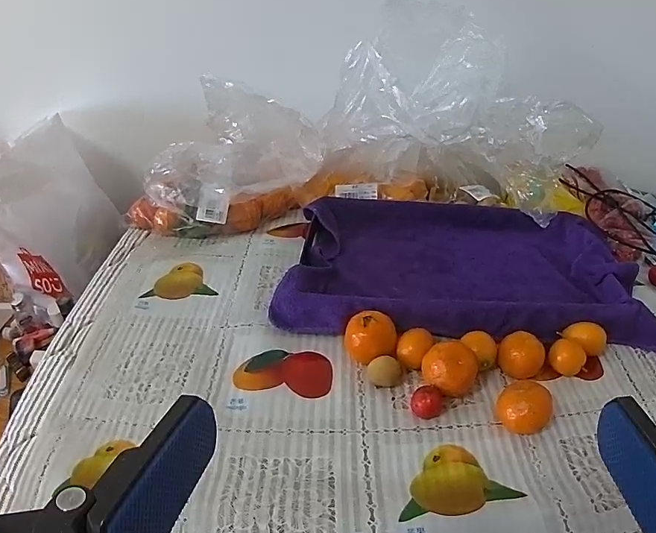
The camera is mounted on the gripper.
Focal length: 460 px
[request] i need the depth for pixel (56, 450)
(A) 297 mm
(B) 942 mm
(C) 166 mm
(D) 529 mm
[reply] A
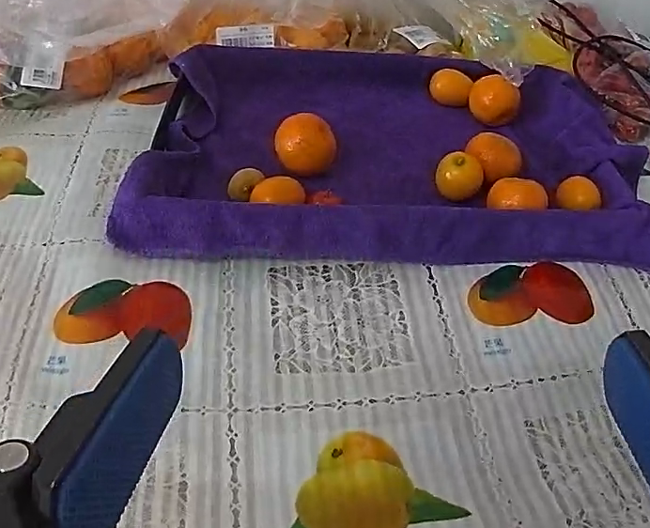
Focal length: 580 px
[request] i need the depth for pixel (415, 476)
(A) 262 mm
(B) 380 mm
[reply] A
